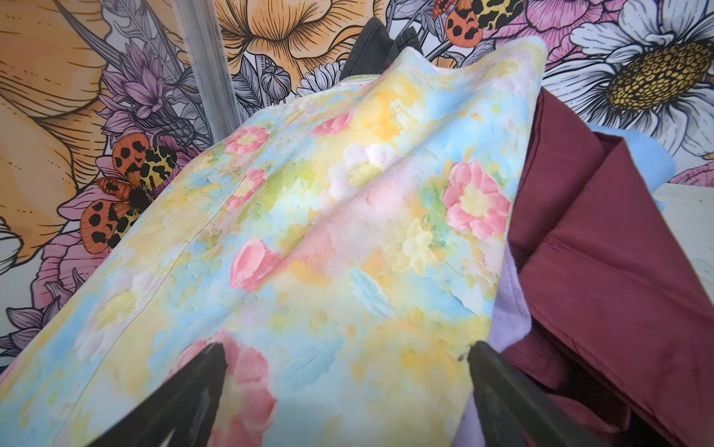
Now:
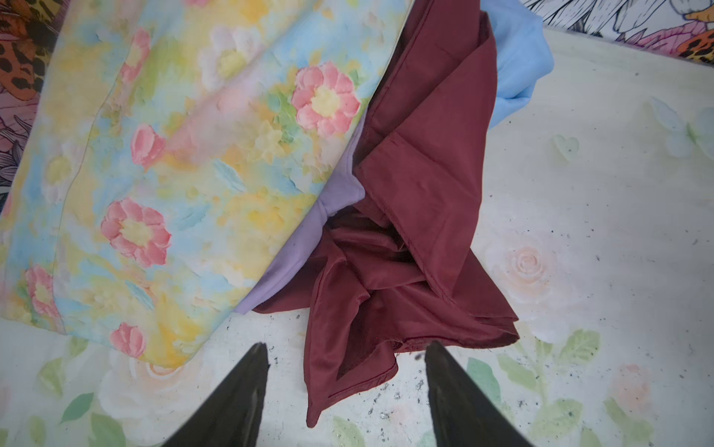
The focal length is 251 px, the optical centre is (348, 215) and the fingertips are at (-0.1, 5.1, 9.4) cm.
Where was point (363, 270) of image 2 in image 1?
out of view
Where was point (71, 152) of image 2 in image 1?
[144, 284]
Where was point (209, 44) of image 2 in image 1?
[342, 159]
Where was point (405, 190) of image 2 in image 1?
[591, 313]
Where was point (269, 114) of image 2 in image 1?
[420, 211]
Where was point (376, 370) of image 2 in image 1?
out of view
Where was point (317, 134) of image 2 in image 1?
[473, 236]
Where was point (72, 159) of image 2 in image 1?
[141, 294]
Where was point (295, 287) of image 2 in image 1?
out of view
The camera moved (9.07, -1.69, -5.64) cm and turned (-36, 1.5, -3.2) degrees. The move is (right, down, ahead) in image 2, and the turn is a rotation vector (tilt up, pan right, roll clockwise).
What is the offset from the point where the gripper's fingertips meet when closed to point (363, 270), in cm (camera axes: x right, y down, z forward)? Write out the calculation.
Same point in image 1: out of view, so can't triangulate
Depth ~ 22.4 cm
Right of the camera ~ 1.3 cm
Down from the camera ~ 4.5 cm
Offset = (right, down, depth) - fingertips = (1.3, 4.5, 22.4) - (-0.1, 5.1, 9.4) = (1.4, -0.6, 13.0) cm
Is that point where the fingertips would close? no
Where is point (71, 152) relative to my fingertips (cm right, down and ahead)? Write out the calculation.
Same point in image 1: (144, 284)
Lens distortion: small
Without the rotation = (144, 284) rotated by (36, -1.5, 3.2) degrees = (124, 107)
Parallax in x = 124 - 71 = 53 px
Pixels from centre = 124 - 348 = -224 px
Depth = (focal length * move right - pixels from centre * move ahead) / parallax = (251 * 9.07 - (-224) * (-5.64)) / 53 = (2276.57 - 1263.36) / 53 = 1013.21 / 53 = 19.1 cm
Right of the camera ~ -21.1 cm
Down from the camera ~ -4.5 cm
Offset = (right, down, depth) - fingertips = (-21.1, -4.5, 19.1) - (-0.1, 5.1, 9.4) = (-21.0, -9.6, 9.7) cm
Is that point where the fingertips would close? no
